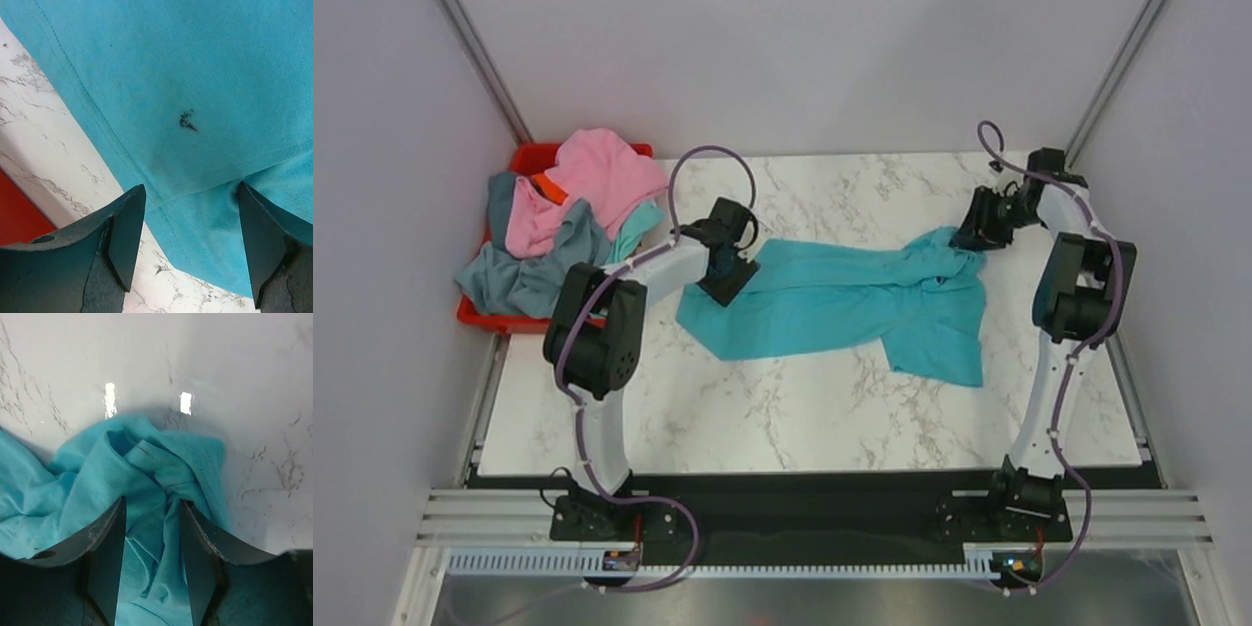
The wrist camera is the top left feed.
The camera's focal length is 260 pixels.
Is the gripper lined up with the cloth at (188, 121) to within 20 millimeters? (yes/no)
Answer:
No
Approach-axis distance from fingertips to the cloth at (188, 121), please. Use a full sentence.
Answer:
The forward offset of the cloth at (188, 121) from the gripper's fingertips along the approach axis is 25 millimeters.
